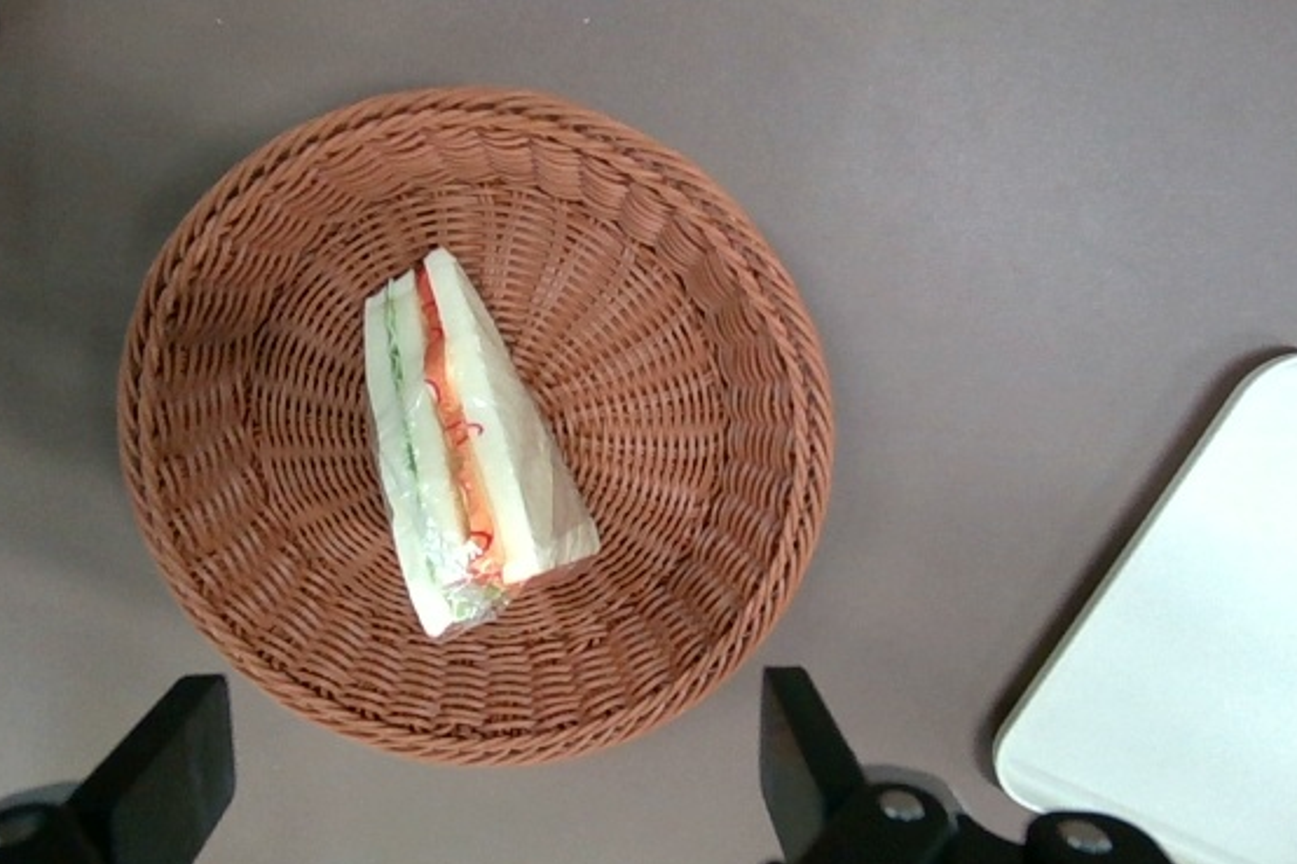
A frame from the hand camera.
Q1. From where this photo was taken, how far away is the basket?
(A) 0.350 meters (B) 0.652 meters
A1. A

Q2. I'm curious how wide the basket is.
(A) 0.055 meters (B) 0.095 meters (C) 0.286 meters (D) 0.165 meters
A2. C

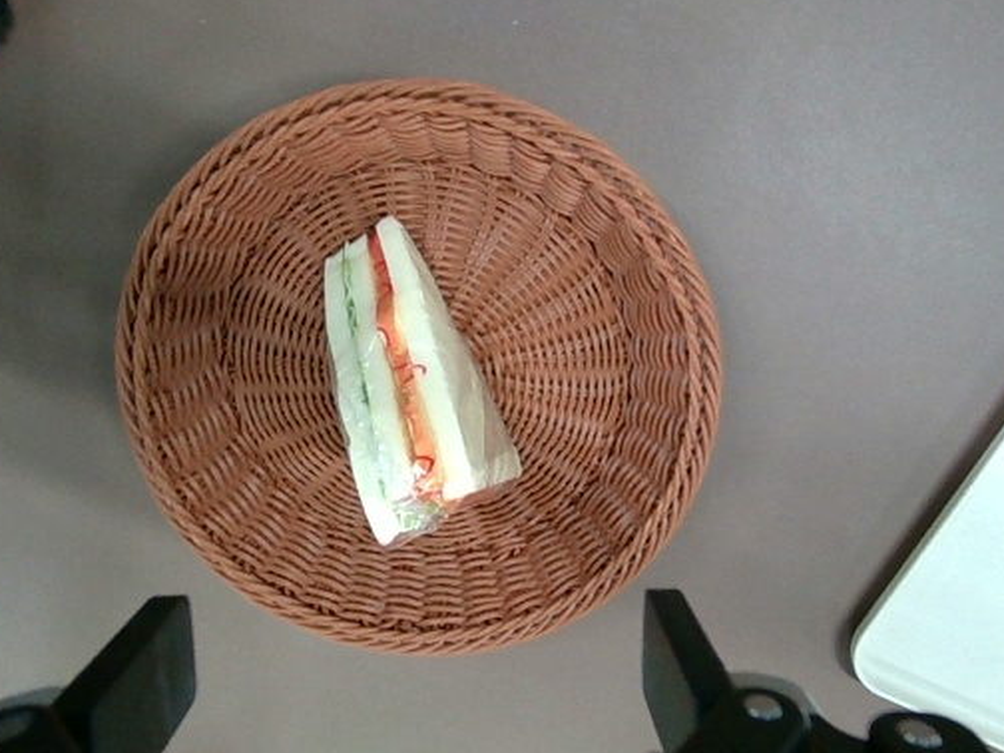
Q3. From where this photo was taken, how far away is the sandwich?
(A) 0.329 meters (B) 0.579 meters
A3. A

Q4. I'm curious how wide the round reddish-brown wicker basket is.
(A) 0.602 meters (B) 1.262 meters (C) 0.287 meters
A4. C

